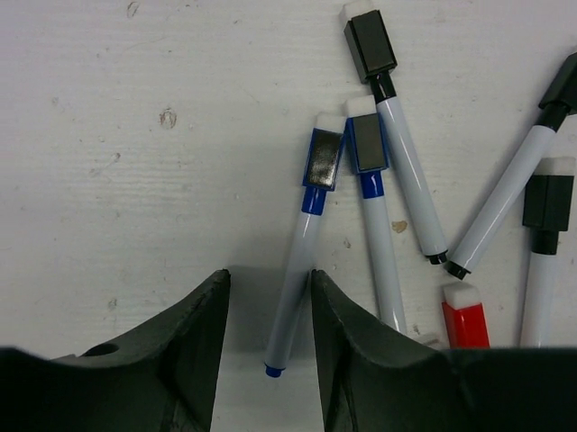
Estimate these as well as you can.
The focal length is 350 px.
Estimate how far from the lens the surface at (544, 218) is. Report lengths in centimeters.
About 14.1 cm
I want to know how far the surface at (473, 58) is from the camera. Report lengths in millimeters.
About 146 mm
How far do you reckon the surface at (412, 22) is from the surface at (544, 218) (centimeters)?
About 9.7 cm
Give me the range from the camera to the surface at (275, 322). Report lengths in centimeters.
About 15.2 cm
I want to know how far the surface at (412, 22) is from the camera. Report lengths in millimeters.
About 144 mm
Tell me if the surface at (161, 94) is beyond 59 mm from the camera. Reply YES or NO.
YES
